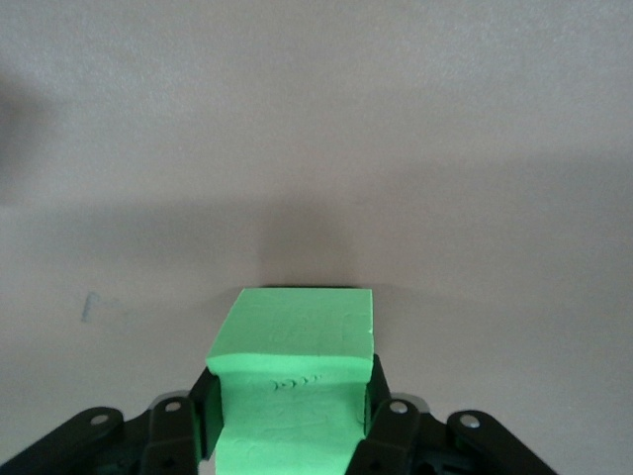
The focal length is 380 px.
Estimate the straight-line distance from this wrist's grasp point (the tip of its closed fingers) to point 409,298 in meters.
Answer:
0.071

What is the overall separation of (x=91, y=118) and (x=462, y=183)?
0.174m

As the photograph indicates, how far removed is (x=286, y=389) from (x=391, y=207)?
0.308 ft

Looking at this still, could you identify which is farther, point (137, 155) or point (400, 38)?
point (137, 155)

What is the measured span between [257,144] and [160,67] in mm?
54

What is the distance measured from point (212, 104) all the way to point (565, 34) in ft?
0.497

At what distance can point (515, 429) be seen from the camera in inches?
8.33

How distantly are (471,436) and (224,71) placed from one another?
0.165 metres

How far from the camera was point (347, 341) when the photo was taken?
140 millimetres

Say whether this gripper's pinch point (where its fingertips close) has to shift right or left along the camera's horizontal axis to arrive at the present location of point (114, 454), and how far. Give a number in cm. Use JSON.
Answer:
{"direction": "left", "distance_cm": 4.5}

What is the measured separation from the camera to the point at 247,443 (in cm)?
14.1

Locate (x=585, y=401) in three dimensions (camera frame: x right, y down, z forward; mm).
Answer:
(142, 85, 203)

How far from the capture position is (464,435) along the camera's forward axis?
0.101 m

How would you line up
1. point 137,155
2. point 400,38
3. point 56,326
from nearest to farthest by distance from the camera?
1. point 400,38
2. point 137,155
3. point 56,326

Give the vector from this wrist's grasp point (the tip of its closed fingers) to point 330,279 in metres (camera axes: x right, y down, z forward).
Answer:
(0.016, -0.043, 0.029)

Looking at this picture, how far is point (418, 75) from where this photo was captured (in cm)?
16.3

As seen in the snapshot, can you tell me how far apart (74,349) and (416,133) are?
216 mm

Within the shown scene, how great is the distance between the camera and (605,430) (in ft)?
0.682

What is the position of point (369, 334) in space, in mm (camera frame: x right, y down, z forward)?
(19, 35, 144)

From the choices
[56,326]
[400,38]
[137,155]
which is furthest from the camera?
[56,326]

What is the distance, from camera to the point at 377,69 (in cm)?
16.4

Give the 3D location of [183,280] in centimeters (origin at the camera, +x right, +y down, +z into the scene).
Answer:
(-7.0, 2.0, 19.8)

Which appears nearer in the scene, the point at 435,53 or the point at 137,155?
the point at 435,53

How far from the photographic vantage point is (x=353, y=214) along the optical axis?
7.20 inches

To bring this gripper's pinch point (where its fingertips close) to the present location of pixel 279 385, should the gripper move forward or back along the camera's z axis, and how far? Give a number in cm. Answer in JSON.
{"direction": "back", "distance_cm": 2.9}

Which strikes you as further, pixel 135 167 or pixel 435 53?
pixel 135 167

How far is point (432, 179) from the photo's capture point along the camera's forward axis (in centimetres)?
17.6
